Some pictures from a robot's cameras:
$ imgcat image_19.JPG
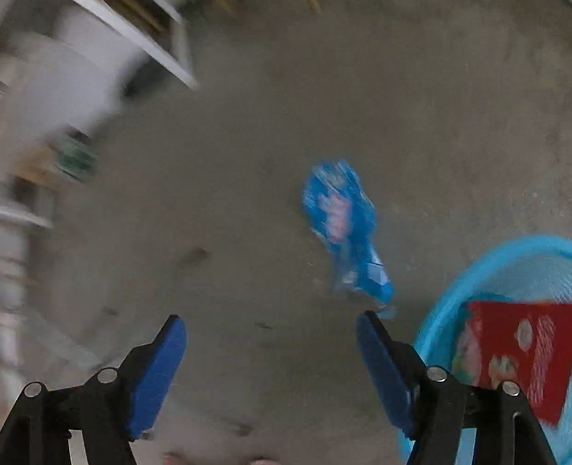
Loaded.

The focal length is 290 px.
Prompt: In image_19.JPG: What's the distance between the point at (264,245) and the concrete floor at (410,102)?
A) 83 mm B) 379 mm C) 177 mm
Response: B

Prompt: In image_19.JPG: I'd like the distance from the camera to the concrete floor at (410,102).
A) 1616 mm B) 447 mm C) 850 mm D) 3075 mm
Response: B

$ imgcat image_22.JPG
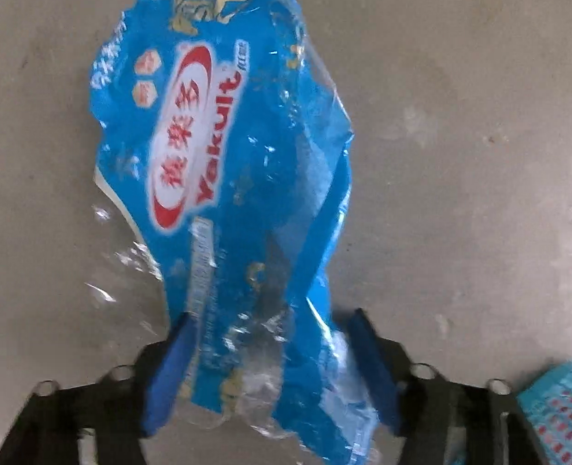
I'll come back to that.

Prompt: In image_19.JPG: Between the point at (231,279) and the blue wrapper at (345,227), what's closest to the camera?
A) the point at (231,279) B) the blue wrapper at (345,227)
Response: B

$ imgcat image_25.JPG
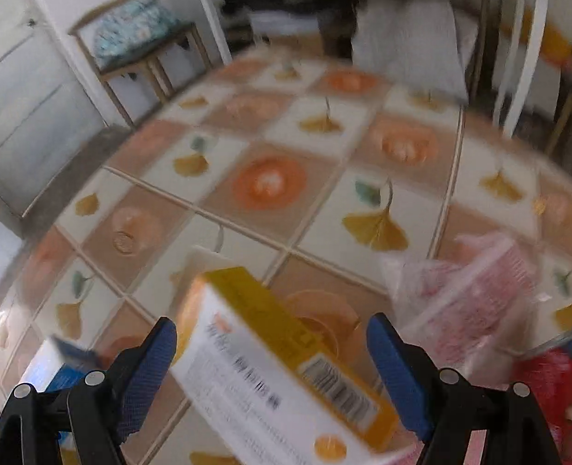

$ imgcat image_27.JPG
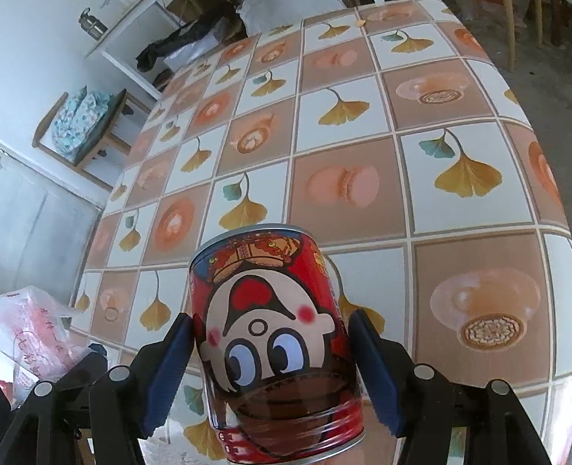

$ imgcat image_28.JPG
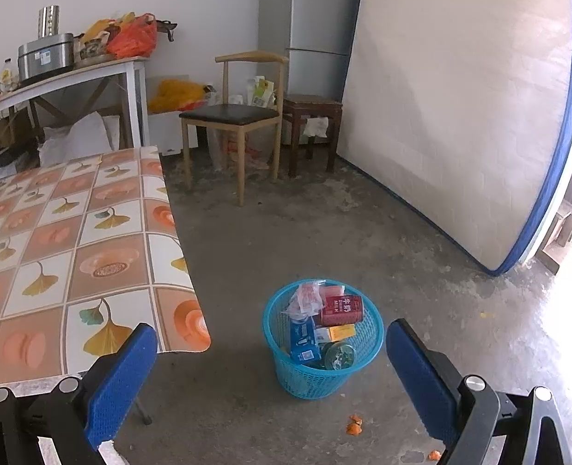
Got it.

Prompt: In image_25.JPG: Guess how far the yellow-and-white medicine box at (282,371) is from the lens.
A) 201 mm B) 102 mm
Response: B

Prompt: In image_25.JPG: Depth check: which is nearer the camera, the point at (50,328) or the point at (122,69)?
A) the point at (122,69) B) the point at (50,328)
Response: B

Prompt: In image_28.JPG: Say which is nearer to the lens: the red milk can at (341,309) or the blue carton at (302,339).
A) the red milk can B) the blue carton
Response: B

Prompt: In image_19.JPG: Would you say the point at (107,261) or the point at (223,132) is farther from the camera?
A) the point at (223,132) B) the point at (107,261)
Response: B

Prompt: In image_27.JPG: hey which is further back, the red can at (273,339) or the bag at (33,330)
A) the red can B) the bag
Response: B

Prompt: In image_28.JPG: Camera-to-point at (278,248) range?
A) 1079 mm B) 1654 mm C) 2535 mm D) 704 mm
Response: A

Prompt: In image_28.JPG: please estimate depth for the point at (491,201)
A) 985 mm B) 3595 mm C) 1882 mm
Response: A

